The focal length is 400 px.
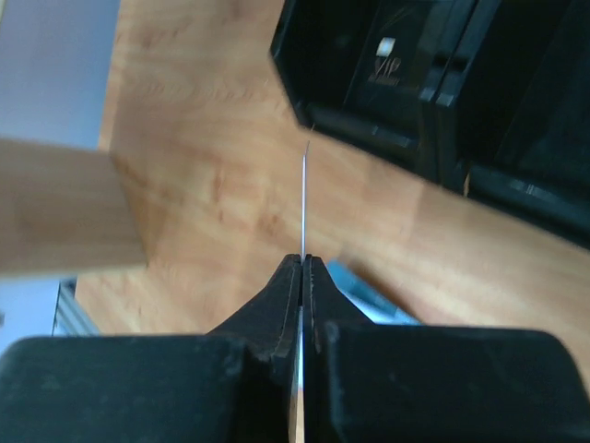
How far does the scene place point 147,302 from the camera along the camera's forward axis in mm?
505

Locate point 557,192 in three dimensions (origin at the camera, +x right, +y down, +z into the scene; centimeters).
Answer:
(11.7, -1.3, 17.3)

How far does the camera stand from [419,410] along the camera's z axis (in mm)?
30

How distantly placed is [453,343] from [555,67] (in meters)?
0.234

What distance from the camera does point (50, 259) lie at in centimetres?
43.2

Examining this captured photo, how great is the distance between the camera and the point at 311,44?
0.254m

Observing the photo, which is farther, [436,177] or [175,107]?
[175,107]

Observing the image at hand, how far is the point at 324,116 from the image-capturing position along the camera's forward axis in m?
0.264

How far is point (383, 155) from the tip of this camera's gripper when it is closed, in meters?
0.123

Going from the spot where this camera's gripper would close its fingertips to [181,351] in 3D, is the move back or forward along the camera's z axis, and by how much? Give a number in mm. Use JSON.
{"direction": "back", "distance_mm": 116}

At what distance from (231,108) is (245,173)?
71mm

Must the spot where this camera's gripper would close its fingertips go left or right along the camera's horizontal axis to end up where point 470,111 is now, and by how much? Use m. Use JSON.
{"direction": "right", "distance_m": 0.085}

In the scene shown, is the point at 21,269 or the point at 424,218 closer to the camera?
the point at 424,218

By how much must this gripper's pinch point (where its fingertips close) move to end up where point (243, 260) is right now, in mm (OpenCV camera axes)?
(-45, 20, 231)

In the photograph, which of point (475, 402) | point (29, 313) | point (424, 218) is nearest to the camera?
point (475, 402)

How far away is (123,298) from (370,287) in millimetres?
400

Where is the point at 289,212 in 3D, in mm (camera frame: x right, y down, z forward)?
(-4, -8, 341)

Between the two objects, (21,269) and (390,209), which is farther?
(21,269)

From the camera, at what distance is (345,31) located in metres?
0.267

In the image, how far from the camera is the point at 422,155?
21.4 cm

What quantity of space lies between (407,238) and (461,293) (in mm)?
49

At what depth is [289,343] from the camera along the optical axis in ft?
0.231

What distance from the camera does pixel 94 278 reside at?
24.42 inches

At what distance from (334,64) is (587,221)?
0.182 metres

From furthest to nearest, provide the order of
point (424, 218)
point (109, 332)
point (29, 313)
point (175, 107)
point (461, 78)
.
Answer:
point (29, 313) → point (109, 332) → point (175, 107) → point (424, 218) → point (461, 78)

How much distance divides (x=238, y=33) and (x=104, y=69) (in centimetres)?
35.4

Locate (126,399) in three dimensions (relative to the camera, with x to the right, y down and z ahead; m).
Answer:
(-0.013, 0.014, 0.031)
